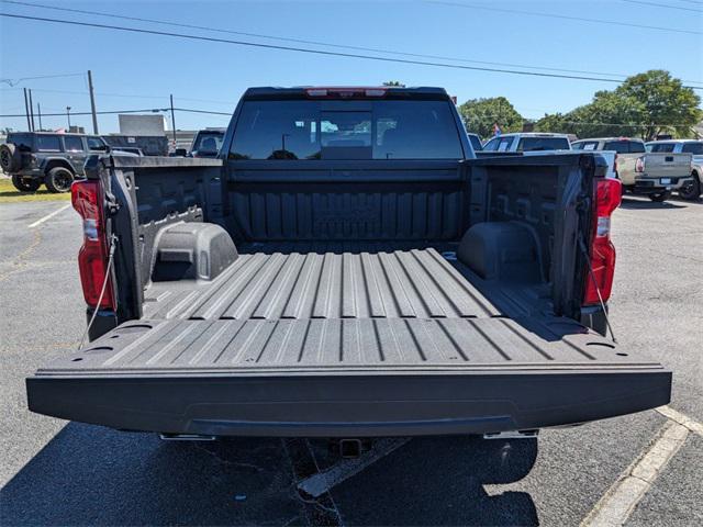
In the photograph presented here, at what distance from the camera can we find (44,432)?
323 cm

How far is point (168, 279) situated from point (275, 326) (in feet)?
3.31

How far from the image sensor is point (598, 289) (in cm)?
233

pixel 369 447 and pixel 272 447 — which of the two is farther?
pixel 272 447

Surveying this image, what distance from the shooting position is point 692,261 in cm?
839

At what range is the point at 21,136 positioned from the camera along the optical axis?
18703 mm

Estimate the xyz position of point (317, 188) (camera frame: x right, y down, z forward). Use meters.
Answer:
(-0.30, -0.68, 4.34)

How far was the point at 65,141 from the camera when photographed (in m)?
19.6

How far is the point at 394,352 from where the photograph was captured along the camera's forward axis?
2031 millimetres

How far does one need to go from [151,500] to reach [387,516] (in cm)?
125

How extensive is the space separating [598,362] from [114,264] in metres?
2.24

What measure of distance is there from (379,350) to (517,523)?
3.89ft

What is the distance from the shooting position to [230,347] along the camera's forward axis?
2.09m

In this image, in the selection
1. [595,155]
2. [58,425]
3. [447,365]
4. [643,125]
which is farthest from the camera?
[643,125]

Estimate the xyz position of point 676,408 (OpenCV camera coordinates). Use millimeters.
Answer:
(2358, 1057, 3469)

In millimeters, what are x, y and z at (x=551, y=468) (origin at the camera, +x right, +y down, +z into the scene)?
(1174, 1199, 2795)

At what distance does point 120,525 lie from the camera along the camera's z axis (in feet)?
7.69

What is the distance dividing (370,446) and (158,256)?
1.78 meters

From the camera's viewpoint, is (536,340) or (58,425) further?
(58,425)

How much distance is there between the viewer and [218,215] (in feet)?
13.4

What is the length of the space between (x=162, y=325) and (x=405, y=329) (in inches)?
47.8

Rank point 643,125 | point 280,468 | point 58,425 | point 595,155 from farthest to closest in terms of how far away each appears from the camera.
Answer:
point 643,125 → point 58,425 → point 280,468 → point 595,155

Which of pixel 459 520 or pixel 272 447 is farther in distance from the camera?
pixel 272 447
